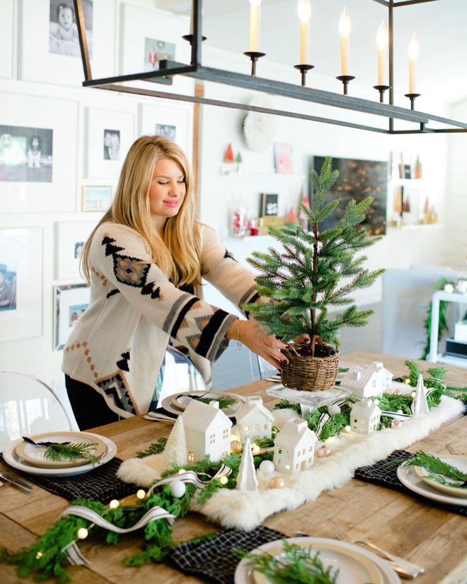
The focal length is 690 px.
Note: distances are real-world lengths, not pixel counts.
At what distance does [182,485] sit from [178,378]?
946 millimetres

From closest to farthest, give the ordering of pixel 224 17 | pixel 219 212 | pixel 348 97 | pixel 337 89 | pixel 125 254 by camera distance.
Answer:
pixel 348 97 → pixel 125 254 → pixel 224 17 → pixel 219 212 → pixel 337 89

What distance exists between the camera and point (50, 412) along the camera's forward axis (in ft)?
6.66

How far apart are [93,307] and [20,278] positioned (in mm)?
1895

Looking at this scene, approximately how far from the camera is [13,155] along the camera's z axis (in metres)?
3.80

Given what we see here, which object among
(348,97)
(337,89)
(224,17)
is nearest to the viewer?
(348,97)

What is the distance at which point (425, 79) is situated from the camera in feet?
29.4

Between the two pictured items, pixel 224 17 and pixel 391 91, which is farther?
pixel 224 17

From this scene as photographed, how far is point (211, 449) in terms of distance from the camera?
1.49 m

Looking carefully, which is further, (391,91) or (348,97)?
(391,91)

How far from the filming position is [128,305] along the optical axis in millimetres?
2104

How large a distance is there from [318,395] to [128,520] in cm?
70

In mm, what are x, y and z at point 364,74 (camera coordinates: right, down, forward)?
(1520, -2523, 8039)

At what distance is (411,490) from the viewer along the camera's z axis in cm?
143

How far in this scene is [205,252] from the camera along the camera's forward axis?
239 cm

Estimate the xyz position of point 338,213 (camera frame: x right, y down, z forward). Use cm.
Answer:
(132, -99, 871)

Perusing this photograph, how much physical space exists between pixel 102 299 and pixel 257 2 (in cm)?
110

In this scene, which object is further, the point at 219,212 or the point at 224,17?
the point at 219,212

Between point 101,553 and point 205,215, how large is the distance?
544 cm

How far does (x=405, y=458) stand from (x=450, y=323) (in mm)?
3880

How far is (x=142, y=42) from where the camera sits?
176 inches

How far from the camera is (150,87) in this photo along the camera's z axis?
5102 mm

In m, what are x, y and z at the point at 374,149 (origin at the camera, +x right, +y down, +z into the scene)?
(1.87, -1.90, 9.21)
